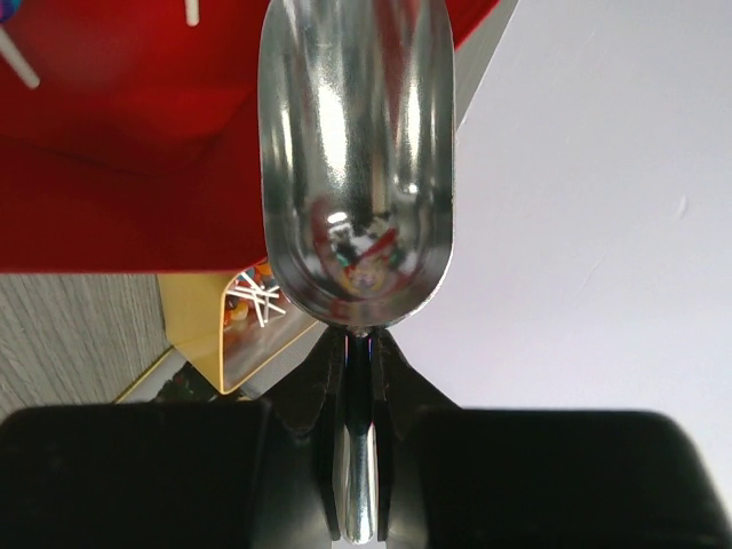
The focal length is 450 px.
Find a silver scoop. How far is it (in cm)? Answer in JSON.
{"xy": [357, 74], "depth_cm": 12.1}
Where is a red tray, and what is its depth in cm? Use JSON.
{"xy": [130, 153], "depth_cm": 16.9}
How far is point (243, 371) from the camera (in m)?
0.278
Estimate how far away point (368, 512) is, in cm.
11.6
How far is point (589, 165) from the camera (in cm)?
40.8
